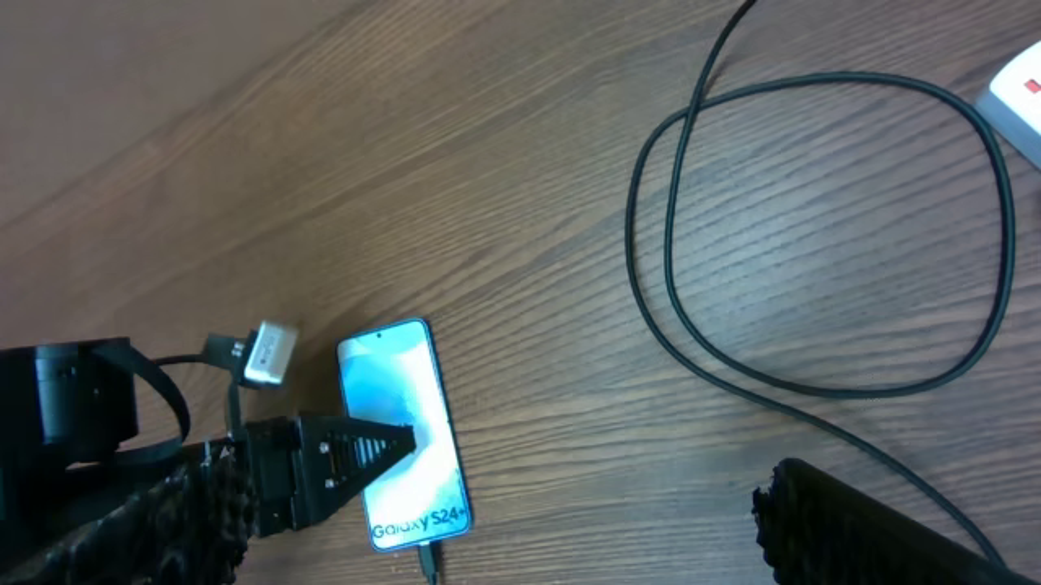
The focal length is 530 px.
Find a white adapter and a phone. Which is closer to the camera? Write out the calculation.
White adapter: at (1010, 99), depth ≈ 25.9 cm
Phone: at (417, 501), depth ≈ 38.8 cm
Depths: 25.9 < 38.8
Answer: white adapter
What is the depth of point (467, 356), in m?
0.392
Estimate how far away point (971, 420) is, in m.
0.274
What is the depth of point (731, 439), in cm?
31.8
